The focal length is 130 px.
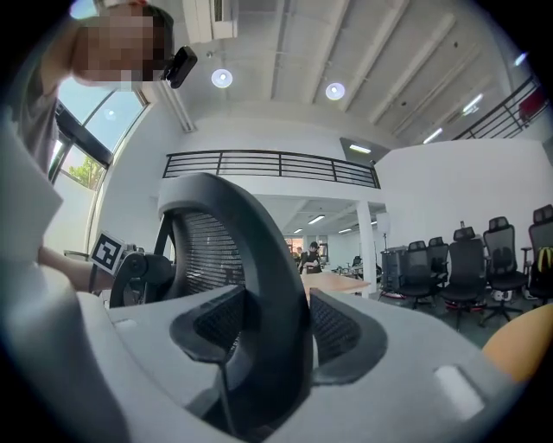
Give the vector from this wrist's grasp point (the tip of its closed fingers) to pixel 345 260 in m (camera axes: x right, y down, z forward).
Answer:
(3.929, 2.093, 6.843)

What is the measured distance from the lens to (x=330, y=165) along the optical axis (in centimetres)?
325.3

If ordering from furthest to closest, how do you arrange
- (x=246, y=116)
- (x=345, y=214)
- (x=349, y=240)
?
(x=349, y=240) > (x=345, y=214) > (x=246, y=116)

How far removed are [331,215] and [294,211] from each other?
5.546ft

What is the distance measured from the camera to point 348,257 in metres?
6.800

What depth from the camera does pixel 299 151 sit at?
3250 millimetres

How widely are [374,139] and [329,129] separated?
2.025 m

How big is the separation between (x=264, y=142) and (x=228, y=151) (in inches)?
39.13

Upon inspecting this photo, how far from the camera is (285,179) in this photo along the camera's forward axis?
9.110 feet

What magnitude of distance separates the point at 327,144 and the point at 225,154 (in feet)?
9.810

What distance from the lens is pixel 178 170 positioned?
2710 mm

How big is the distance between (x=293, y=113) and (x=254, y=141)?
1765 millimetres

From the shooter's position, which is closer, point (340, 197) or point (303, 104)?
point (340, 197)

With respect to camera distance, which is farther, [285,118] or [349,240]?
[349,240]

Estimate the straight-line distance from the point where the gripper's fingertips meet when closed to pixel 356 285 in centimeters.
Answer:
139.1

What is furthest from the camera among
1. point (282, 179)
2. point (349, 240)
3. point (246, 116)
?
point (349, 240)

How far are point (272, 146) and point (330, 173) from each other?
5.594 ft

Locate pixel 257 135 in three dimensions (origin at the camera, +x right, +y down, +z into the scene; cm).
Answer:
(-56.9, -240.6, 315.8)

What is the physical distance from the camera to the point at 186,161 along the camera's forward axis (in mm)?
2775

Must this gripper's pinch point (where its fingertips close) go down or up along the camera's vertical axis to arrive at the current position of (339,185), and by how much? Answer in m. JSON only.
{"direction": "up", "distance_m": 0.972}

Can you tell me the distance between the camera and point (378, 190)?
3.138 m

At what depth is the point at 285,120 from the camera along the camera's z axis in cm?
334.8

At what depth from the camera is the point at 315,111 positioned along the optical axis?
3632mm

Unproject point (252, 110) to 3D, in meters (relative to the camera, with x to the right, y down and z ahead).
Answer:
(-0.778, -3.505, 3.267)

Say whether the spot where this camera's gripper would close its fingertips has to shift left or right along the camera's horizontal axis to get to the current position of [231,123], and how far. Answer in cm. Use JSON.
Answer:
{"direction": "left", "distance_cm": 135.5}

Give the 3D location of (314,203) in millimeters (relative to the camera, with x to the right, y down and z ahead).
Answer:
(1092, -583, 3815)

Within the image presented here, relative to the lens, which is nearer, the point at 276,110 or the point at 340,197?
the point at 340,197
